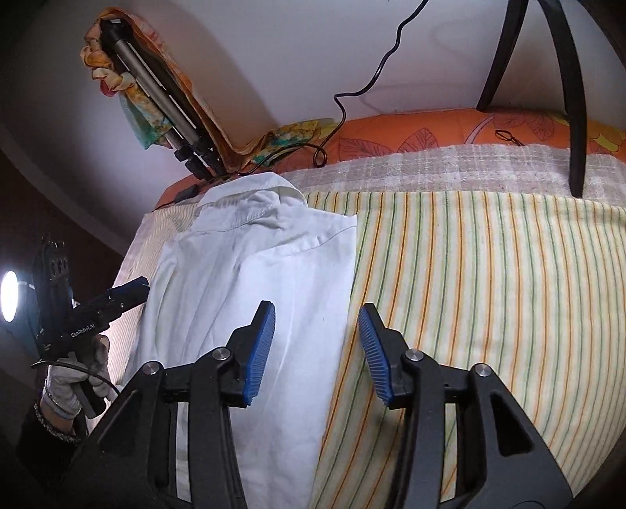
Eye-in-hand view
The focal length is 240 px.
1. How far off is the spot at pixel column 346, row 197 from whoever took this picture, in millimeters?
184 mm
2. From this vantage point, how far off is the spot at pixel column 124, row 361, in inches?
8.9 in
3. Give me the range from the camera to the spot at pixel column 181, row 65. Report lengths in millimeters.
209 mm
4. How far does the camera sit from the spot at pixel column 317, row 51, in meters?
0.183 m
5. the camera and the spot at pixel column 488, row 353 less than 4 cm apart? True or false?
False
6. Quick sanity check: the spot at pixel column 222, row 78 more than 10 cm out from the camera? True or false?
True
